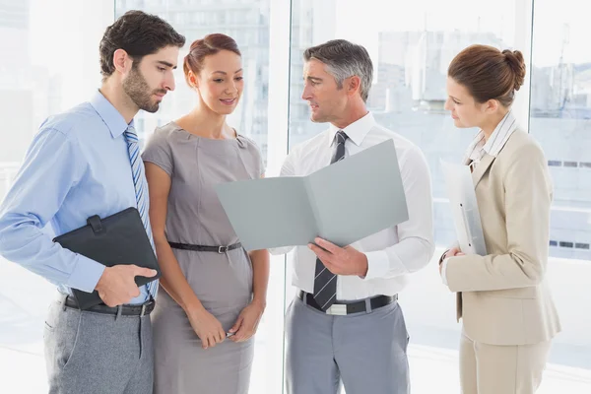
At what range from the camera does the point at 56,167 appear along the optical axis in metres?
1.75

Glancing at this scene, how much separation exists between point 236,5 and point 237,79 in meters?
1.19

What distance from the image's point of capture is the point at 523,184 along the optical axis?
1.88 m

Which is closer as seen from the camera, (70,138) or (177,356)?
(70,138)

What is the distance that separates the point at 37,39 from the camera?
4082 millimetres

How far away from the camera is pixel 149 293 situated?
1.97 m

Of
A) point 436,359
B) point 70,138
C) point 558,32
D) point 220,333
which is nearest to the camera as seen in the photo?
point 70,138

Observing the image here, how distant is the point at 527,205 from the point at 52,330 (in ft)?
4.51

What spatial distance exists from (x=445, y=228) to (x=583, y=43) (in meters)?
0.96

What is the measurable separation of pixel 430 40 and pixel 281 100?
0.75m

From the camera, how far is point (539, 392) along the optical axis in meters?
3.11

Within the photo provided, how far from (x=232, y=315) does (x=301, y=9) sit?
1618mm

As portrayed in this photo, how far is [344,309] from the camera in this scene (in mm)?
2080

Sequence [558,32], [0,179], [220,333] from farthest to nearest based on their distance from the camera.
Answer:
[0,179] > [558,32] > [220,333]

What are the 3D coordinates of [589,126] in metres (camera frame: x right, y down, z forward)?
(1.23, -0.29, 2.80)

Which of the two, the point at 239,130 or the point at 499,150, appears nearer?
the point at 499,150

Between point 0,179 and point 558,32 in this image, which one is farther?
point 0,179

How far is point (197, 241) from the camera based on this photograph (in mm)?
2193

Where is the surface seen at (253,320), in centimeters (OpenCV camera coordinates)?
(-14, 41, 225)

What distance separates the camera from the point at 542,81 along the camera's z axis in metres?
2.80

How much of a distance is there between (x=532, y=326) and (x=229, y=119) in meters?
1.86

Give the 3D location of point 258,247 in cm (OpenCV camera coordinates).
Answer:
(-10, 14, 189)

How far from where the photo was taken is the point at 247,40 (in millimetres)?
3279
